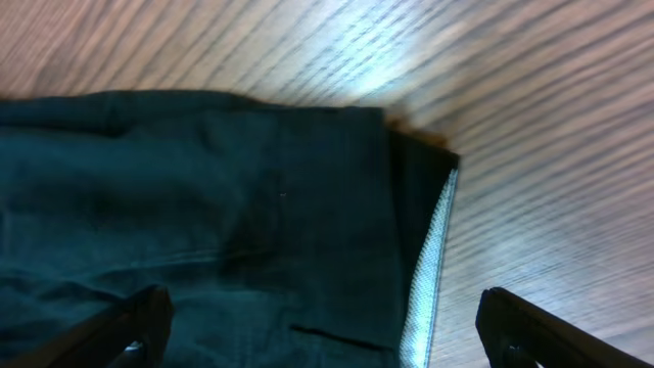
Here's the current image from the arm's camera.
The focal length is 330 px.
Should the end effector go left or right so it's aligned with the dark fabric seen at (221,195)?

The dark fabric seen at (221,195)? left.

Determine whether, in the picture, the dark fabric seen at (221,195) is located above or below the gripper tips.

In the picture, the dark fabric seen at (221,195) is above the gripper tips.

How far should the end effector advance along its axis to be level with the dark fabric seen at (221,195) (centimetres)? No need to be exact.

10 centimetres more.

